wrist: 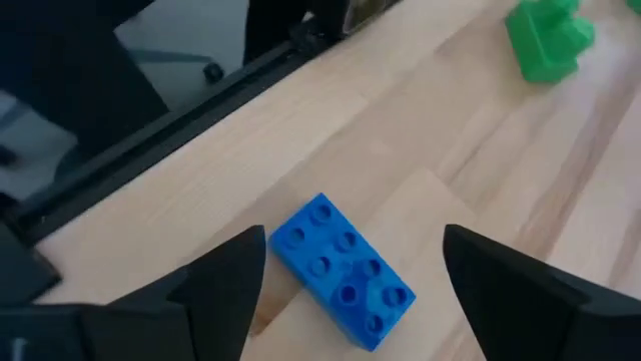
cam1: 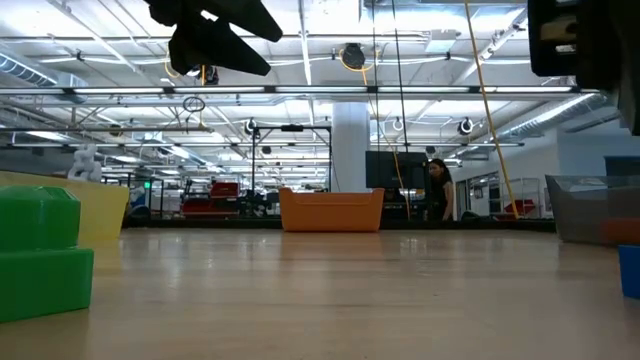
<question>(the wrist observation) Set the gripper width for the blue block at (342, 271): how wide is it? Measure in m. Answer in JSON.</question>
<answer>{"value_m": 0.032}</answer>
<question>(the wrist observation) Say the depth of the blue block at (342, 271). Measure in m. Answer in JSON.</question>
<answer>{"value_m": 0.138}</answer>
